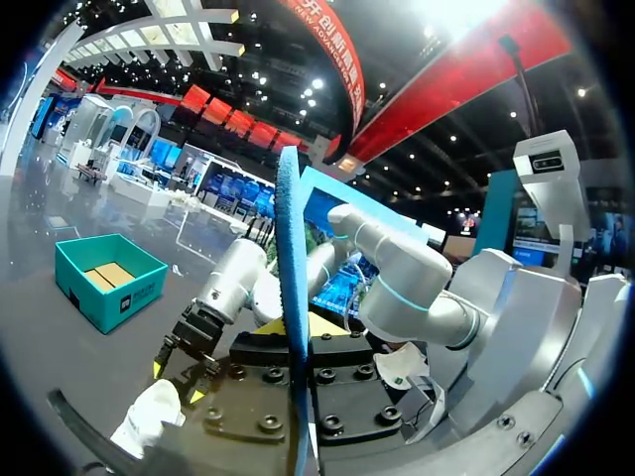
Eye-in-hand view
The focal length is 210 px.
Q1. Would you say pixel <196, 248> sits under 20 ft away from the camera?
A1. yes

Q2. Along the camera's optical axis, how much farther is pixel <377, 161> than pixel <143, 232>? Reply in plain English.
A2. Depth difference is 15.0 ft.

Q3. Going by depth from the camera, is pixel <198, 84> the nearer one relative to pixel <389, 85>?
A3. no

Q4. I'd like the distance from the camera to pixel <275, 105>. Reply in plain English.
A4. It's 21.1 ft away.

Q5. Need depth of pixel <461, 198> from the camera. Reply in plain English.
A5. Somewhere near 21.2 ft.

Q6. Distance of pixel <377, 161> relative to pixel <389, 85>? Reply in plain English.
A6. It's about 11.5 ft.

